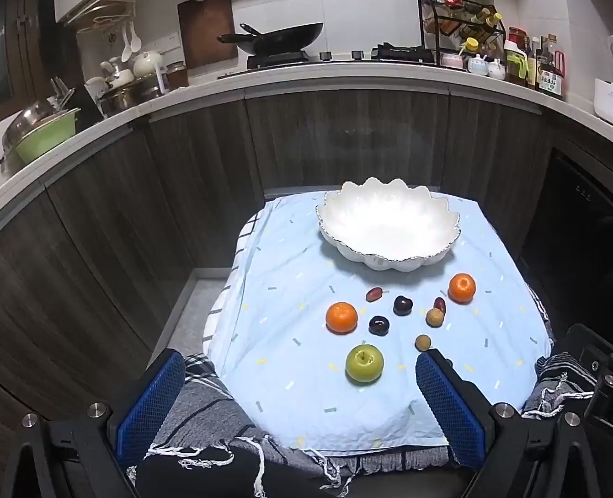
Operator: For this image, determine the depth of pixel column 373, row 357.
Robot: about 31.8 centimetres
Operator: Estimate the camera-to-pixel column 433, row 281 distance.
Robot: about 46.0 centimetres
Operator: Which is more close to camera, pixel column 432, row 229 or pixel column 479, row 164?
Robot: pixel column 432, row 229
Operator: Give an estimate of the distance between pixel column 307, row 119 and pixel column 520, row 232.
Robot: about 88.5 centimetres
